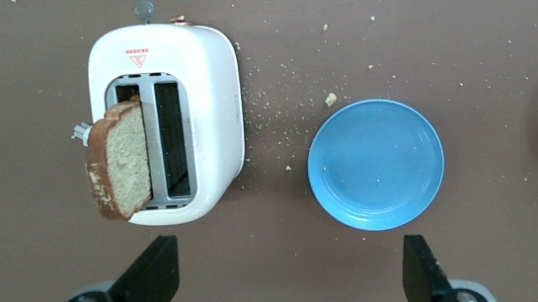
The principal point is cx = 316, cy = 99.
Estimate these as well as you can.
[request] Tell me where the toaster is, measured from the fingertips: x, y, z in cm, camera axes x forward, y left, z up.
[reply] 23.1, 13.1, 9.7
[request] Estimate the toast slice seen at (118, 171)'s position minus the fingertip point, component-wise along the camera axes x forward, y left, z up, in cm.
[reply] 19.1, 17.4, -0.5
